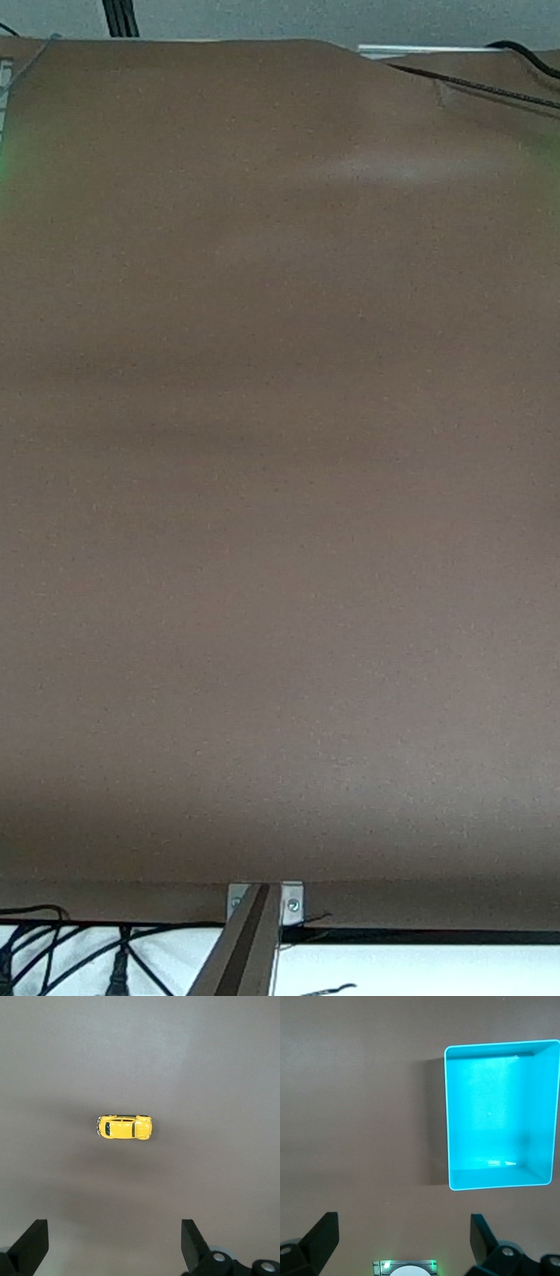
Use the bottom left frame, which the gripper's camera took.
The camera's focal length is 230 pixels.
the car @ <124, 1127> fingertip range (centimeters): 27.4
